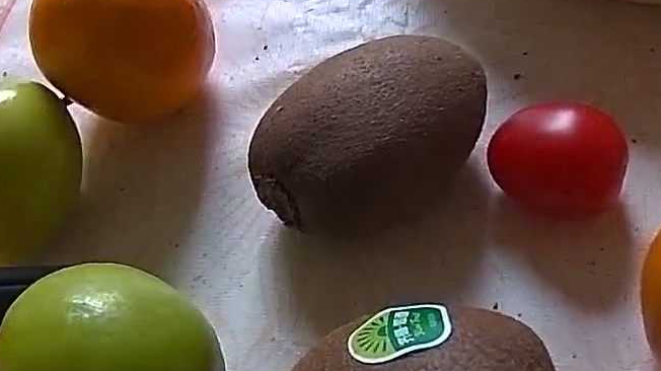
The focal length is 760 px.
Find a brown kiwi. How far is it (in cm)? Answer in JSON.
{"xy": [381, 125], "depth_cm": 17.8}
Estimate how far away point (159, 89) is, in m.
0.21
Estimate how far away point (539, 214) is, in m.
0.20
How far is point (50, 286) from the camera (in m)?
0.15
